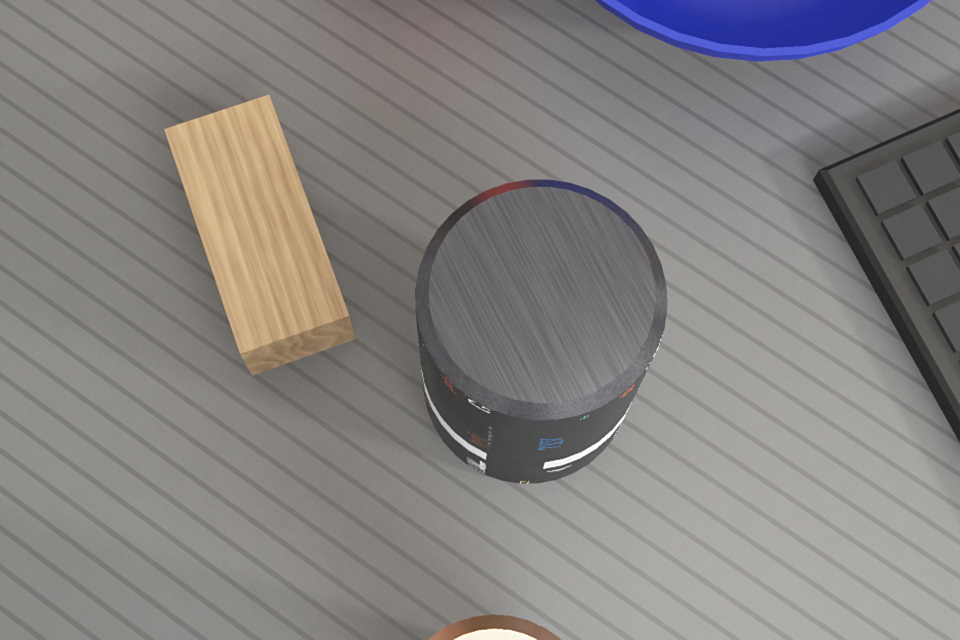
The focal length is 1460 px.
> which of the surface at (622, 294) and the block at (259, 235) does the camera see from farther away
the block at (259, 235)
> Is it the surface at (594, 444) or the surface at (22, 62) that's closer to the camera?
the surface at (594, 444)
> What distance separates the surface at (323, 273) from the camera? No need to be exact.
51 centimetres
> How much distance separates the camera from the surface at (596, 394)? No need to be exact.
42 centimetres
